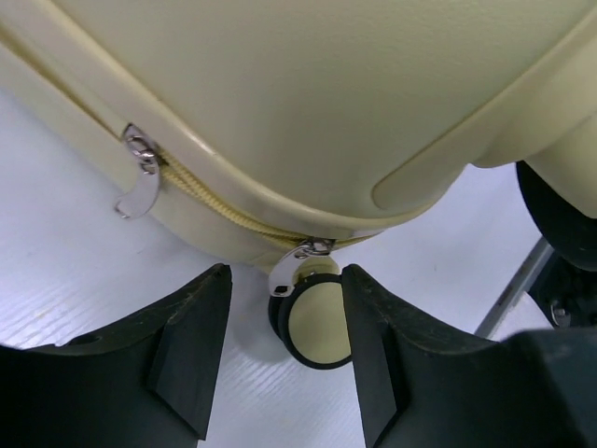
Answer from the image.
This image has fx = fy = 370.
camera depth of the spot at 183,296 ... 10.5cm.
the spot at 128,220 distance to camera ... 22.3cm.
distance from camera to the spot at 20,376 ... 4.5cm.
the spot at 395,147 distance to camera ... 9.7cm.
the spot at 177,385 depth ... 8.9cm.
